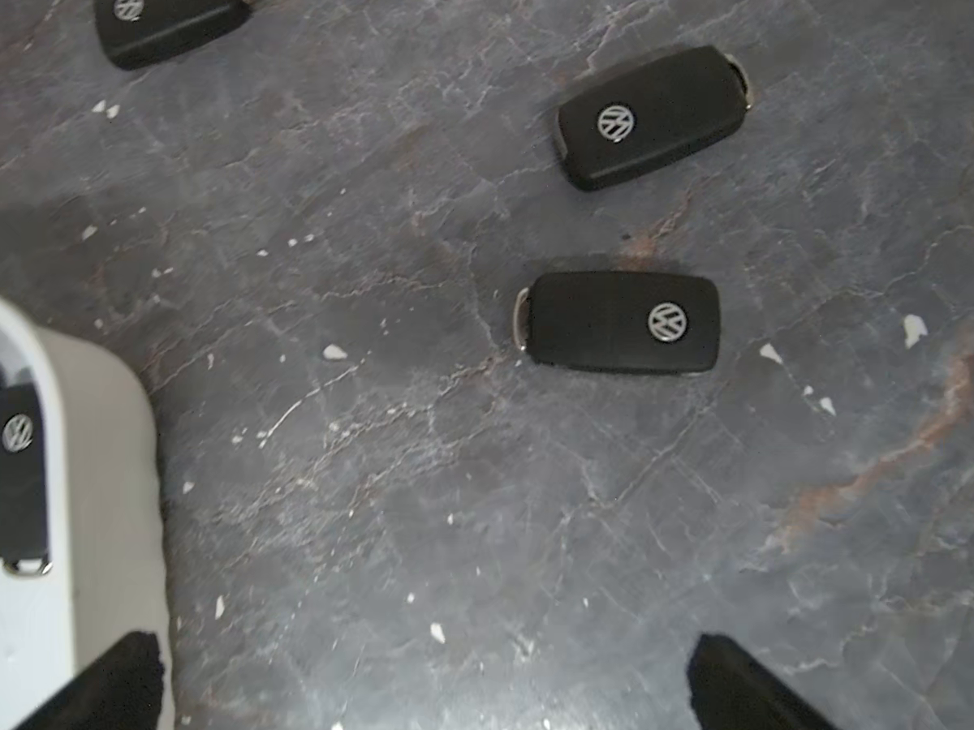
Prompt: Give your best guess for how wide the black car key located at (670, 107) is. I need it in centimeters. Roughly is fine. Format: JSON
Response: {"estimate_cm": 3}

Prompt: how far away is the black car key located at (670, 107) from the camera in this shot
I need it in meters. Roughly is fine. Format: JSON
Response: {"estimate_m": 0.20}

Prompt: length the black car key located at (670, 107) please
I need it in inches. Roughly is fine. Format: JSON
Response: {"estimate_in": 3}

